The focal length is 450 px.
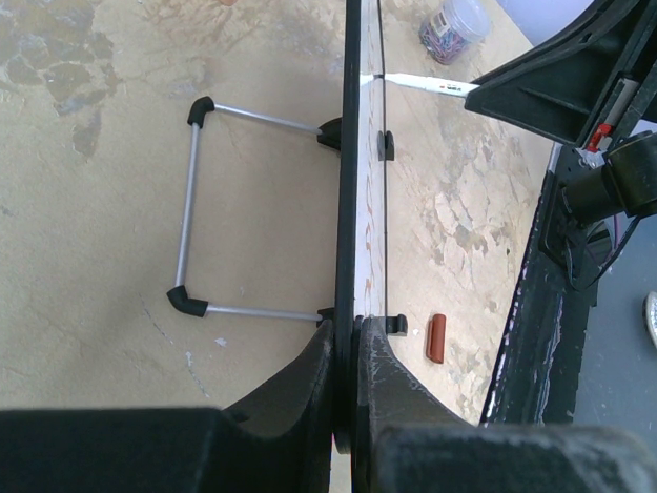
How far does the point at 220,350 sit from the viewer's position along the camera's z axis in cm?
29.6

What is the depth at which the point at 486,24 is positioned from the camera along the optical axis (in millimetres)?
485

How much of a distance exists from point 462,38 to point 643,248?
0.436m

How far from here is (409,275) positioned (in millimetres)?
395

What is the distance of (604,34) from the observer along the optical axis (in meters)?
0.246

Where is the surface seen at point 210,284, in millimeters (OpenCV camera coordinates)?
(-76, 25, 306)

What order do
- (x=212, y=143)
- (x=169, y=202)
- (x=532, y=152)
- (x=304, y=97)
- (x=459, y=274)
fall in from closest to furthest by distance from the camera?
(x=169, y=202)
(x=212, y=143)
(x=304, y=97)
(x=459, y=274)
(x=532, y=152)

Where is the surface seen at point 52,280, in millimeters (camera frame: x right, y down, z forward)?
(-151, 19, 264)

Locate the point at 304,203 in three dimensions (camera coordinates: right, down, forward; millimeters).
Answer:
(-18, -34, 362)

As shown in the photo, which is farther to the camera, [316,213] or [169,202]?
[316,213]

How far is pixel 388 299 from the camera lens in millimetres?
376

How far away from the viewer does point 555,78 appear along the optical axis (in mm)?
275

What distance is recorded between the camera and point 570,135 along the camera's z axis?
292mm

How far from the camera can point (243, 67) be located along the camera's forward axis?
0.373m

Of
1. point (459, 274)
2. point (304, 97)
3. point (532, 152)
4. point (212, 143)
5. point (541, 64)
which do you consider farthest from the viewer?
point (532, 152)

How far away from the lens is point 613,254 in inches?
20.95

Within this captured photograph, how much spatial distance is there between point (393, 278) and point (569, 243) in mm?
276

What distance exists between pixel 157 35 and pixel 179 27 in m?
0.019

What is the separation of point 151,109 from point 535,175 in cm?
44.7

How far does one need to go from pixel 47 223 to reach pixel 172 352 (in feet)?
0.331

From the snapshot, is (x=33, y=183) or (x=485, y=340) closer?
(x=33, y=183)

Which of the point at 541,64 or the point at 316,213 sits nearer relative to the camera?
the point at 541,64

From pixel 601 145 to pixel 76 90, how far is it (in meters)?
0.338
